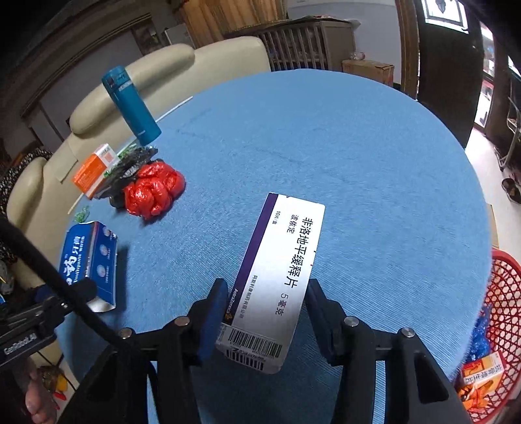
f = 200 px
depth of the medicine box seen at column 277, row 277 About 11 cm.
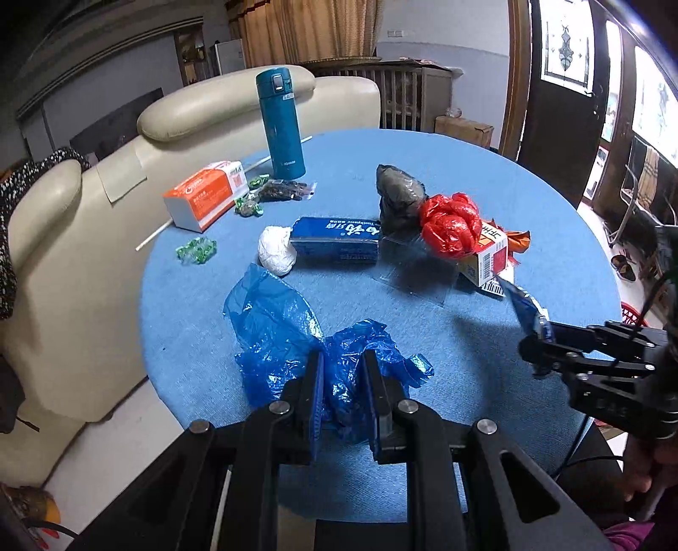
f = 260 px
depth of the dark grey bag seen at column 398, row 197 About 23 cm.
